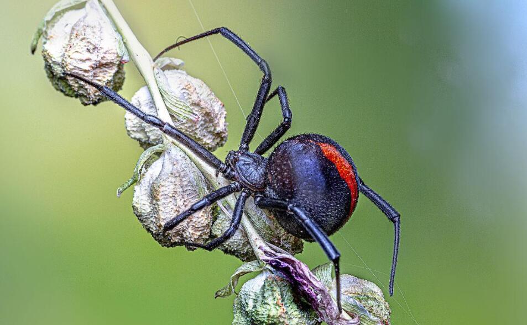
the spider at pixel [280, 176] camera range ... 8.1 centimetres
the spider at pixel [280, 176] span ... 3.9 centimetres
